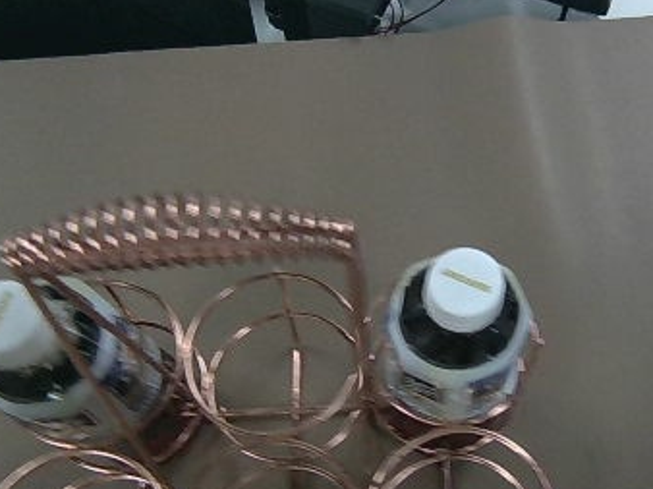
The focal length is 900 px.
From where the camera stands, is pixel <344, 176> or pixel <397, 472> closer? pixel <397, 472>
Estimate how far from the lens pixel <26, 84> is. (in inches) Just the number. 26.7
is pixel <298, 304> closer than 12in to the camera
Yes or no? no
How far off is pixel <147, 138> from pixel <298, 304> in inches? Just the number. 6.6
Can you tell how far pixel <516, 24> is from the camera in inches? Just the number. 26.6
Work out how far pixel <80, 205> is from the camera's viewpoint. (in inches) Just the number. 24.7
